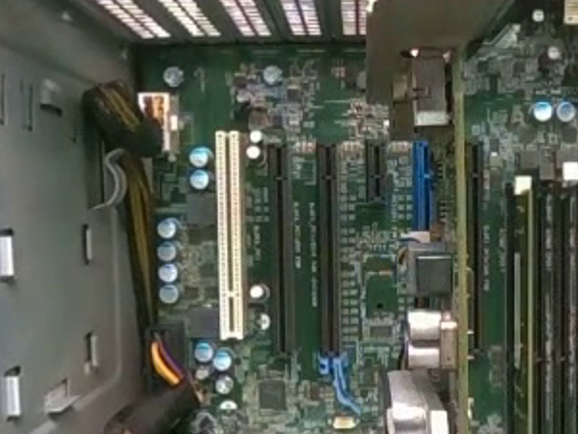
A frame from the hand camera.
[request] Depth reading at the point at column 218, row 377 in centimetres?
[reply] 32.9
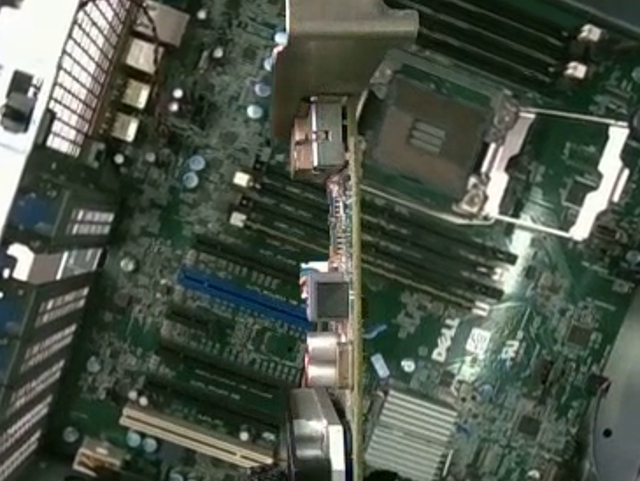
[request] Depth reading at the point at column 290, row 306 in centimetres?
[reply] 37.6
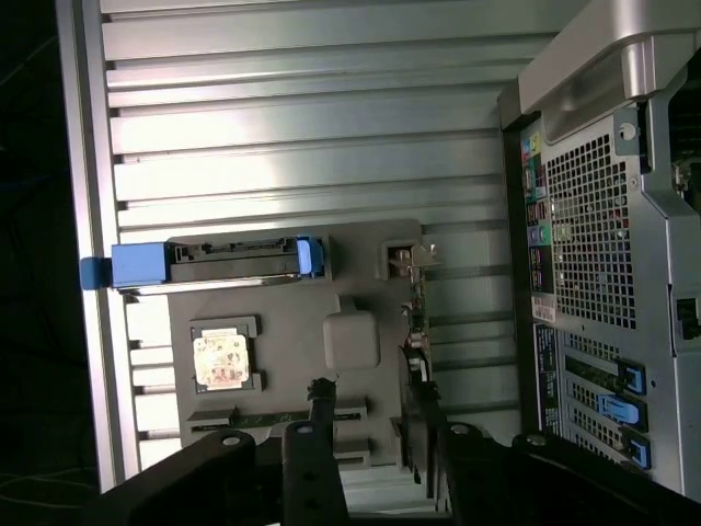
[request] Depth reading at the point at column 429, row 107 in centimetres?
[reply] 36.8
